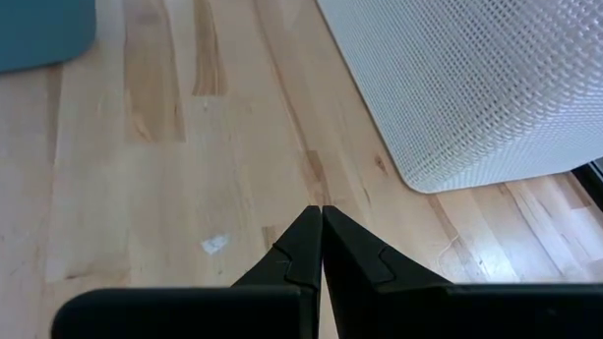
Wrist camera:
depth order pixel x=596, y=276 vs the teal bin @ x=33, y=28 - farther - pixel x=596, y=276
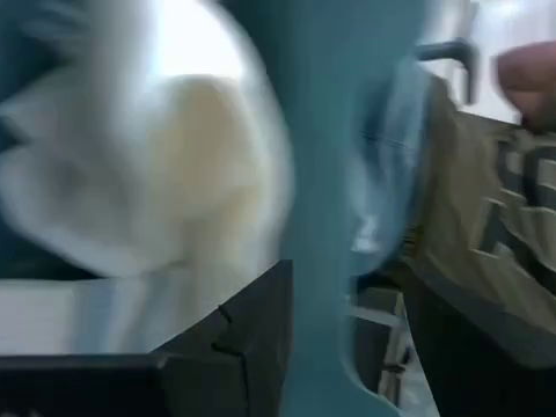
depth order pixel x=444, y=105 vs pixel x=251, y=387 - farther - pixel x=444, y=105
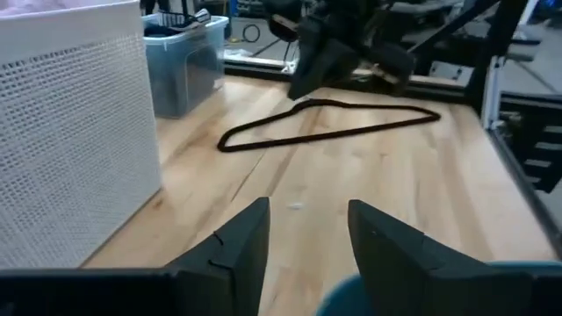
depth order pixel x=346, y=258 vs pixel x=184, y=17 - farther - pixel x=184, y=17
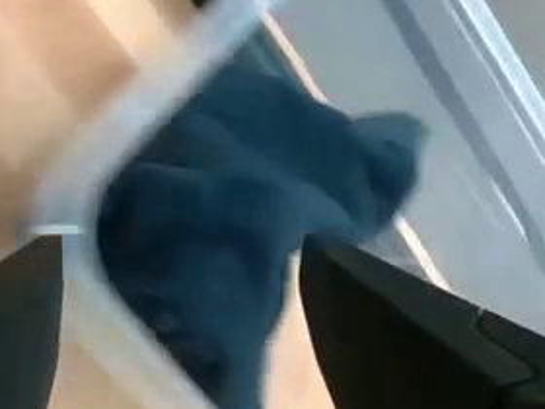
depth order pixel x=18, y=349 vs pixel x=166, y=16 - farther - pixel x=166, y=16
